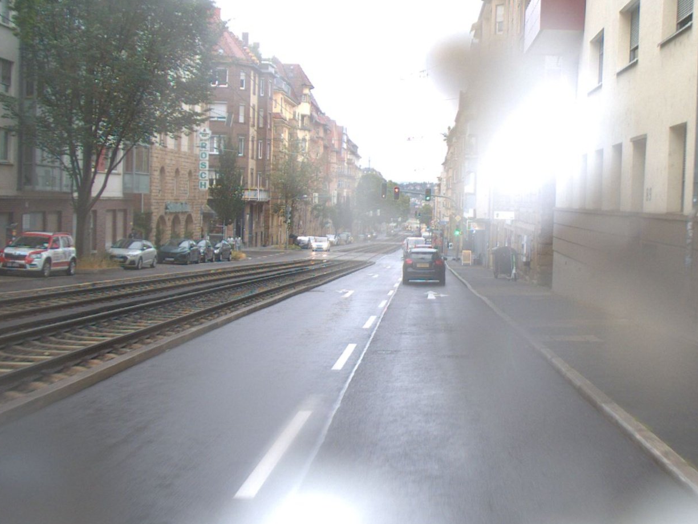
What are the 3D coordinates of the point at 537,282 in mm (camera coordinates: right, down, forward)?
(7189, 759, 34750)

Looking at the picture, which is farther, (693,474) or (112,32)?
(112,32)

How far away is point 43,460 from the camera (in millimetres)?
6723

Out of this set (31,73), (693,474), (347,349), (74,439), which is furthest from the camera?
(31,73)

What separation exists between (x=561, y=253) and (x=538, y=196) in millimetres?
8519

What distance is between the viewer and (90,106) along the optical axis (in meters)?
41.7

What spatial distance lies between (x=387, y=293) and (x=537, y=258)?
8.76m

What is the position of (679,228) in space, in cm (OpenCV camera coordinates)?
(541, -51, 1466)

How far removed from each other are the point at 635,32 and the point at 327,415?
1439 centimetres

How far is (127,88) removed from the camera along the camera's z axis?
37086 mm

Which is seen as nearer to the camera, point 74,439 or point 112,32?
point 74,439

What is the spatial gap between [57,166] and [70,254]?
10.0 m

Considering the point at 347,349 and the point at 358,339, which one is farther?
the point at 358,339

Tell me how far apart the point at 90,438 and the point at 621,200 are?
1544 cm

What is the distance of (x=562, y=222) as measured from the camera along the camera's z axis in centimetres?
2810

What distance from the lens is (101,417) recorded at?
823 cm

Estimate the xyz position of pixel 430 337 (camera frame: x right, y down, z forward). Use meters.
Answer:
(1.40, 1.22, 15.65)

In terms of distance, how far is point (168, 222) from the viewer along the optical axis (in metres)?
67.6

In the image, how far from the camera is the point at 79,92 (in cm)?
3657

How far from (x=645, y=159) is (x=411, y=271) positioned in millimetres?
19406

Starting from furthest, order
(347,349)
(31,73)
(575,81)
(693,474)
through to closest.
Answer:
(31,73) > (575,81) > (347,349) > (693,474)

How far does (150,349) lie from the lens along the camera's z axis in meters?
12.5

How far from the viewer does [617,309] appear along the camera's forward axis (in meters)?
19.4
